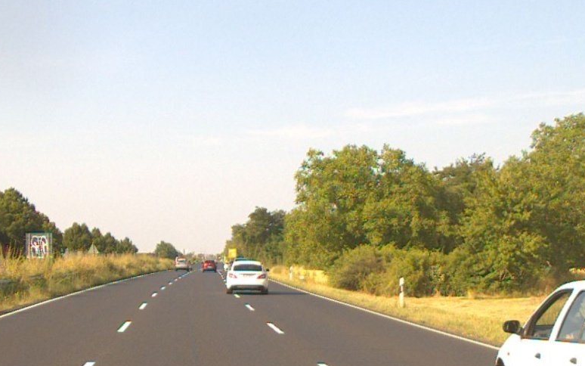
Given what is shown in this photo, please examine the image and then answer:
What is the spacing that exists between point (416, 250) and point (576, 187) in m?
12.7

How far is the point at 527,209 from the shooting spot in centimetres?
6753

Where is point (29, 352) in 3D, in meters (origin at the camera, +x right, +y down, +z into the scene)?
(-4.40, 2.70, 20.12)

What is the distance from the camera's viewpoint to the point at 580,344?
32.6 feet

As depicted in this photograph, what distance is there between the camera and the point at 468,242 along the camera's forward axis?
6768 centimetres

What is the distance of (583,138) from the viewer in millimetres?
81548

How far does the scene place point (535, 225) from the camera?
6753 cm

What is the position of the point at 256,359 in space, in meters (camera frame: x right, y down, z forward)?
(-0.56, 2.64, 19.05)

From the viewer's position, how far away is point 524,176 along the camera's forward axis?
7069 cm

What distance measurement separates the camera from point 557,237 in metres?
70.2

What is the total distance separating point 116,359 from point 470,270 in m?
50.7

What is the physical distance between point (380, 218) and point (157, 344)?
56.0 m

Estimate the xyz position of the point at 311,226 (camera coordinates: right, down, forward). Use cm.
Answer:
(116, 263, 7785)

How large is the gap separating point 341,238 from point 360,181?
380cm

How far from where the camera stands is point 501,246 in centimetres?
6584

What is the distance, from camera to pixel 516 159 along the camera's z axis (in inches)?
2860

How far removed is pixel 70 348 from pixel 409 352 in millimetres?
5930
